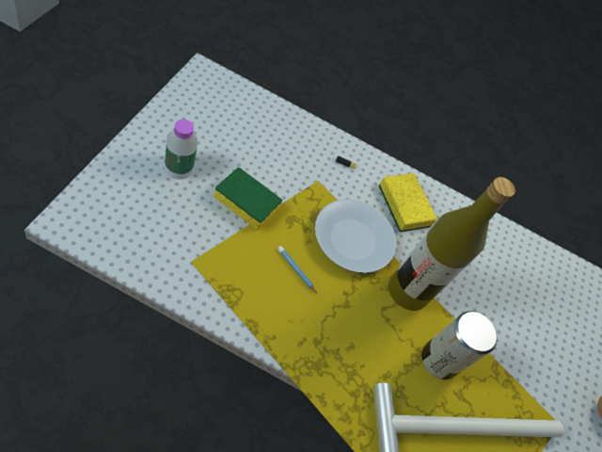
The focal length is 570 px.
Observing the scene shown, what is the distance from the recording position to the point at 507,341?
3.189ft

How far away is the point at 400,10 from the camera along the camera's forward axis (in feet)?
8.340

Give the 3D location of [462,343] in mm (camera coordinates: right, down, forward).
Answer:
(227, 165, 806)

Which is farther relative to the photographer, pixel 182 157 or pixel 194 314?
pixel 182 157

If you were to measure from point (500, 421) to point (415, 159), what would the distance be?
1322 mm

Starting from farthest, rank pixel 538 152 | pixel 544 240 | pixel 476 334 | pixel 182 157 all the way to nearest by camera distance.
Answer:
pixel 538 152 → pixel 544 240 → pixel 182 157 → pixel 476 334

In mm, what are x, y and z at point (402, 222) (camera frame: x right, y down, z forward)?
(181, -6, 1025)

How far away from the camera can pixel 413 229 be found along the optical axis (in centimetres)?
104.5

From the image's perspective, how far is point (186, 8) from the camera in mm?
2188

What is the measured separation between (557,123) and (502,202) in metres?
1.887

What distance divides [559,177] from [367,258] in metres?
1.536

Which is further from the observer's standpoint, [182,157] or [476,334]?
[182,157]

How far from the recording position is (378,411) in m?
0.826

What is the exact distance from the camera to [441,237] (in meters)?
0.808

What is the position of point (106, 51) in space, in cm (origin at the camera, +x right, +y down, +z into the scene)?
(-66.7, -59.9, 196.7)

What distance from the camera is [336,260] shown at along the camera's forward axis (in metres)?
0.948

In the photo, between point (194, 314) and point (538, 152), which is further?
point (538, 152)

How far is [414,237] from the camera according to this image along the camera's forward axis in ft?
3.416

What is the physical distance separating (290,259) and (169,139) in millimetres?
273

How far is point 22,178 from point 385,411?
1280 mm

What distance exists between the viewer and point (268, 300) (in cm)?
89.7

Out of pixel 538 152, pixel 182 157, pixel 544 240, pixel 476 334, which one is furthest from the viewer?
pixel 538 152

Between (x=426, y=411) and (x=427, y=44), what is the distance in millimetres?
1944
